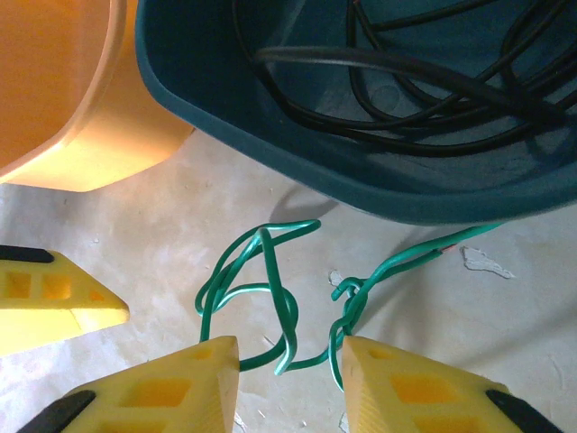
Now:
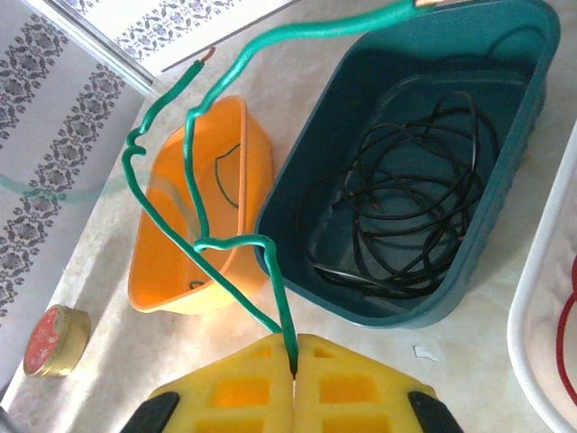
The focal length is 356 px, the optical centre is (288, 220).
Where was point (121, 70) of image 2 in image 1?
out of view
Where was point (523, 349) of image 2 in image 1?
out of view
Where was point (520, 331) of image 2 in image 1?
out of view
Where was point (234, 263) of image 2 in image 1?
[109, 91]
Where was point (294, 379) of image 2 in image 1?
on the gripper
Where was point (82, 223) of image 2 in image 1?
out of view
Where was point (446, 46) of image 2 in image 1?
out of view
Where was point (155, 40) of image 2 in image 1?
out of view
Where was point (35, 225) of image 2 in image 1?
out of view
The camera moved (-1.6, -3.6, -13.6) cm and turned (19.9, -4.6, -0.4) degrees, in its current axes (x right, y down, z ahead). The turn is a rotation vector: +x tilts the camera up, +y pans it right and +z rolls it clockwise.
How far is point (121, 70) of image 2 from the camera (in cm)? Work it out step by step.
In image 1: out of view, so can't triangulate
Estimated depth ≈ 81.1 cm
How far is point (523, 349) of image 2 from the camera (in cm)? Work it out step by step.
In image 1: out of view, so can't triangulate
Estimated depth ≈ 15.4 cm
